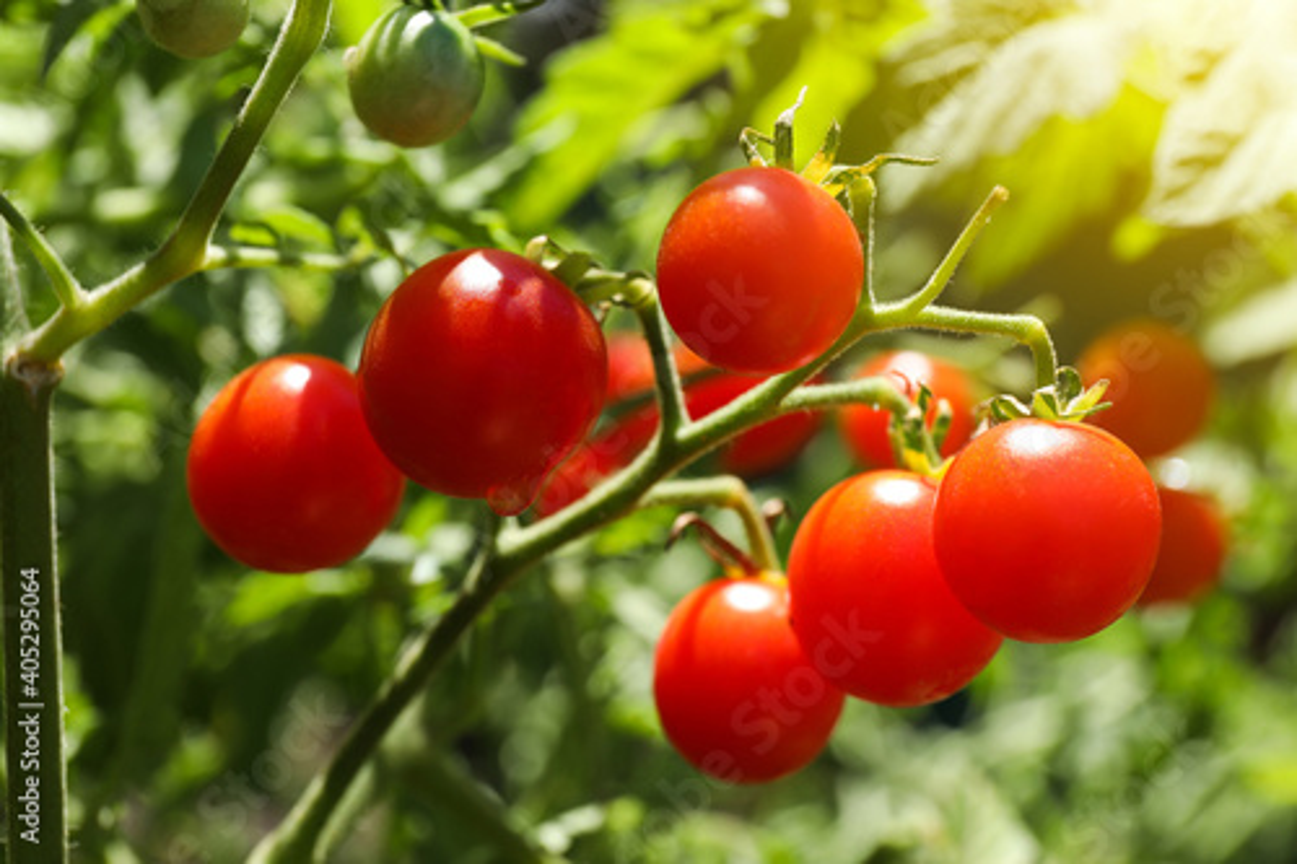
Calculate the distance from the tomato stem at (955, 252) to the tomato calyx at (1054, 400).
About 23 millimeters, straight-line.

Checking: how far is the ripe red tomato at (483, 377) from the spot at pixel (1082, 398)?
Roughly 73 millimeters.

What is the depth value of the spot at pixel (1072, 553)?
Somewhere near 271 millimeters.

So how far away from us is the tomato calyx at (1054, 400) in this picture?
Its depth is about 285 millimeters.

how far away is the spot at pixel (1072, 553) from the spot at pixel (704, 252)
roughly 55 millimeters

